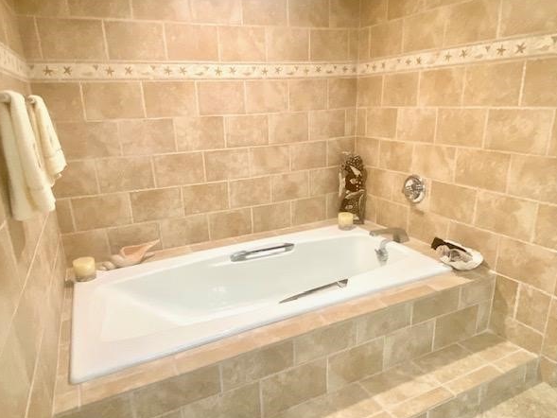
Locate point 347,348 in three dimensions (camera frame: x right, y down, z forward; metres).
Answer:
(0.27, 0.55, 1.43)

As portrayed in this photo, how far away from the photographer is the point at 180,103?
195cm

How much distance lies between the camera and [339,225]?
7.83 ft

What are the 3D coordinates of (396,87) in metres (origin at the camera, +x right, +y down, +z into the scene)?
(0.67, -0.69, 2.12)

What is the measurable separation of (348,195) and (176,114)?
1201 mm

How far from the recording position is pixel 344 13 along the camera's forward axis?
224cm

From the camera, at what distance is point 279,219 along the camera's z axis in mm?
2404

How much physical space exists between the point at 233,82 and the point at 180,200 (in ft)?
2.40

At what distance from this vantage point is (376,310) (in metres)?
1.44

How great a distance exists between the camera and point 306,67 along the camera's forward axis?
2223 mm

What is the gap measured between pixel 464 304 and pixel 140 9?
6.81ft

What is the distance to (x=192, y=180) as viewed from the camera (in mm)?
2086

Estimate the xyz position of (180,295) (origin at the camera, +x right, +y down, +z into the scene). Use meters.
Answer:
(-0.52, 0.46, 1.90)

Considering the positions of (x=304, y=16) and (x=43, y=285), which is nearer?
(x=43, y=285)

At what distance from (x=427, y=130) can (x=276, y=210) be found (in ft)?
3.29

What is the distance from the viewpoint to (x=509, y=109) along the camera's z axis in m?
1.59

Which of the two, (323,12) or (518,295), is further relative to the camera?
(323,12)

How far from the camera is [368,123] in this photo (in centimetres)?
238

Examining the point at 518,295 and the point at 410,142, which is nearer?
the point at 518,295

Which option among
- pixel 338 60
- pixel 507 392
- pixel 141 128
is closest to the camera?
pixel 507 392

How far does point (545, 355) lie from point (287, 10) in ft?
7.00

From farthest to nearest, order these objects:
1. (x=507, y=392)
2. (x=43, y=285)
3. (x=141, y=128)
(x=141, y=128) > (x=507, y=392) > (x=43, y=285)

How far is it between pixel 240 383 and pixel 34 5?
5.99ft
